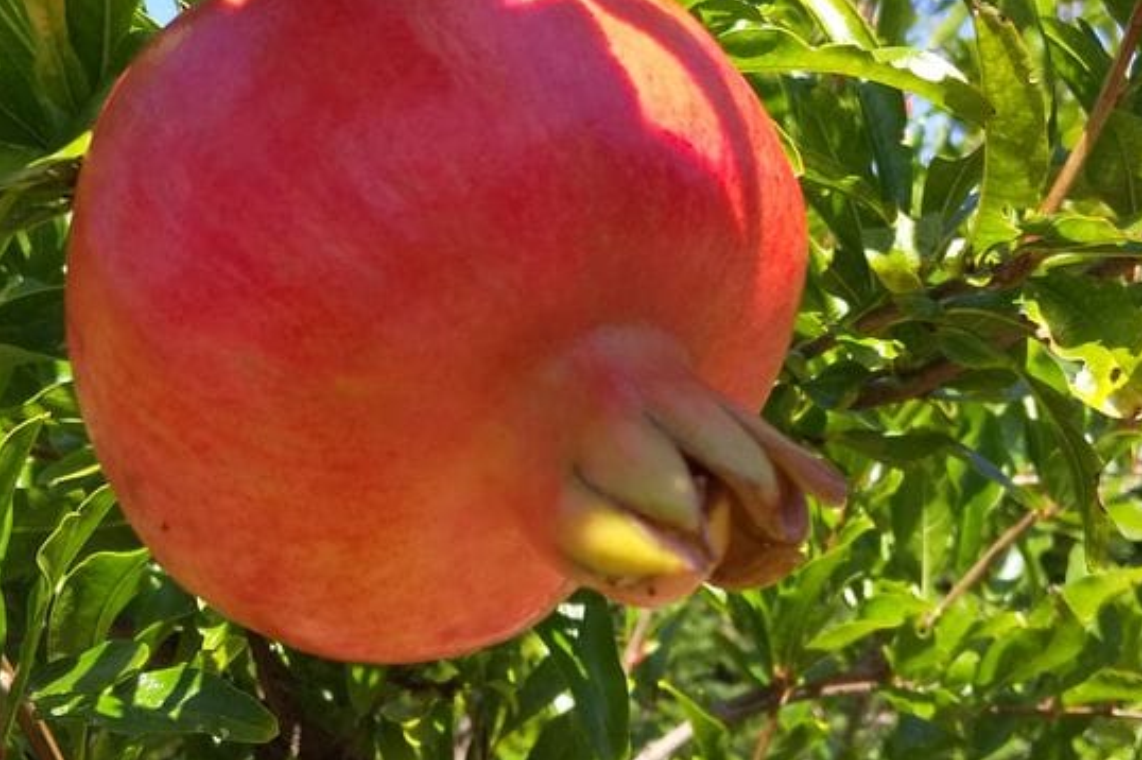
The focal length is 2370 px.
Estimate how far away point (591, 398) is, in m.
0.27
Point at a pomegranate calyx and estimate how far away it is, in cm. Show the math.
Pixel: (682, 489)
Opposite edges: (563, 485), (845, 497)
Size in pixels = √((845 - 563)² + (497 - 485)²) = 282 px
Actual size ≈ 3.3 cm
Depth = focal length × actual size / size in pixels = 2370 × 3.3 / 282 = 27.7 cm
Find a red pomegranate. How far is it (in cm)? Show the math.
Pixel: (436, 296)
Opposite edges: (92, 143), (841, 487)
Size in pixels = √((841 - 92)² + (487 - 143)²) = 824 px
Actual size ≈ 9.5 cm
Depth = focal length × actual size / size in pixels = 2370 × 9.5 / 824 = 27.3 cm
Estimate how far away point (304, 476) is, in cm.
26.8
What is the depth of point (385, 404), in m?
0.27
